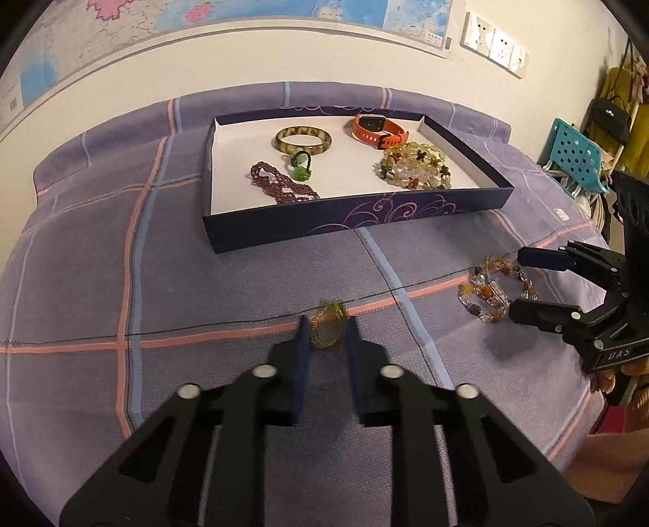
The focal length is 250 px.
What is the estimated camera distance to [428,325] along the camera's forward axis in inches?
5.38

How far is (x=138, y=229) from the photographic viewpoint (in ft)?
0.496

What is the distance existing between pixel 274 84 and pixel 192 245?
0.288 meters

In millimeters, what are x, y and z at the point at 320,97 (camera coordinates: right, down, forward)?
(-8, -250, 320)

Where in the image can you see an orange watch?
[379,129]

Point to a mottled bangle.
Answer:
(304, 139)

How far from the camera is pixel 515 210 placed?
0.238 m

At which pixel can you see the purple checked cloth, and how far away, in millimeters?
(203, 284), 136 millimeters

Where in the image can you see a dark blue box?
(356, 219)

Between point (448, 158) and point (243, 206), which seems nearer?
point (243, 206)

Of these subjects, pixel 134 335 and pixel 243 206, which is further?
pixel 243 206

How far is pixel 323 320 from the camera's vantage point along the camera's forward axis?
0.132 meters

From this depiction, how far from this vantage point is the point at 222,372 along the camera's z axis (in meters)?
0.107

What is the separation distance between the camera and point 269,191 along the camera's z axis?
190 mm

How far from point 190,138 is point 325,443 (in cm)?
32.5

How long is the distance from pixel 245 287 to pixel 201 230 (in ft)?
0.197

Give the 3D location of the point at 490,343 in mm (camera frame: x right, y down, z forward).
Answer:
(108, 53, 131)

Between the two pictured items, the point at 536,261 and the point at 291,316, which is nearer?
the point at 291,316

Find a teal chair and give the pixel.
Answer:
(575, 154)

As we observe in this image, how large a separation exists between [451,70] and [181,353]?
1.913 feet

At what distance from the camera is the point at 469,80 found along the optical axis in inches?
14.03

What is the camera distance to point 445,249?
0.178 meters
